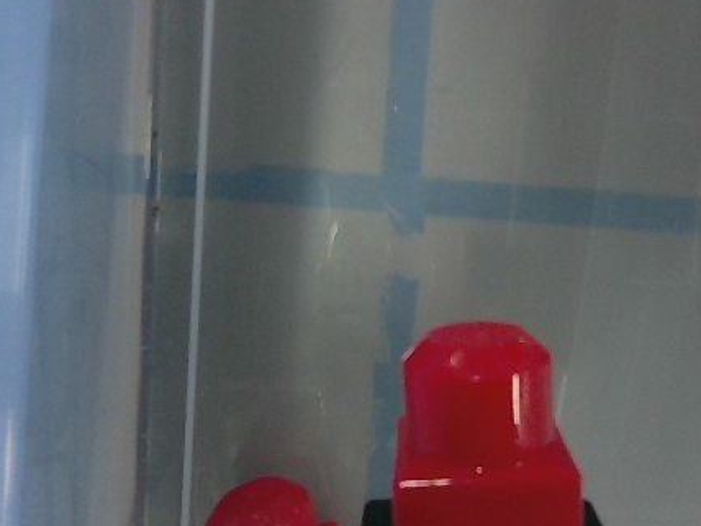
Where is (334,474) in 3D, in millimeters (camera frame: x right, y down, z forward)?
(-4, 58, 208)

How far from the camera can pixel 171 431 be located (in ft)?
0.675

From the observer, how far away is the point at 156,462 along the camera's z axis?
0.207 metres

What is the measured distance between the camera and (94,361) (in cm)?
18.9

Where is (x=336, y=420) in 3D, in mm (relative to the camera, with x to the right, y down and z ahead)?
(-4, 42, 205)

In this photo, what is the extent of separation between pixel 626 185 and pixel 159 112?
0.119 meters

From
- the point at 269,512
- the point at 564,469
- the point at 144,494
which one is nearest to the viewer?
the point at 564,469

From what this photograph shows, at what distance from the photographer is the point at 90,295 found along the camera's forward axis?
0.601ft

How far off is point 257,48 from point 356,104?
27 mm

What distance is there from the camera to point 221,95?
0.620 feet

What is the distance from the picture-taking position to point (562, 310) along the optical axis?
7.83 inches

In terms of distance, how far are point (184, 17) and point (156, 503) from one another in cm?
12.6

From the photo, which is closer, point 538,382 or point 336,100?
point 538,382

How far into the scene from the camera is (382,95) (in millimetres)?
189

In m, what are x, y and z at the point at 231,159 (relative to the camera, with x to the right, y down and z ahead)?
(-0.029, -0.026, 0.192)

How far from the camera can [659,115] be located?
0.189 meters

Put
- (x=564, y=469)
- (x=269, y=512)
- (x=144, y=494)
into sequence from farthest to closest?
(x=144, y=494)
(x=269, y=512)
(x=564, y=469)

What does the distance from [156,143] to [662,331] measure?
0.141 m

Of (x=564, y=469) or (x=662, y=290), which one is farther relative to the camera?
(x=662, y=290)

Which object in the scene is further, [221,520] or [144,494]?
[144,494]

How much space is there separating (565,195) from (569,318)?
0.109 ft

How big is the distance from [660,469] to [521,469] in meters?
0.106

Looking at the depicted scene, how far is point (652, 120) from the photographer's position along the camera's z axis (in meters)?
0.189
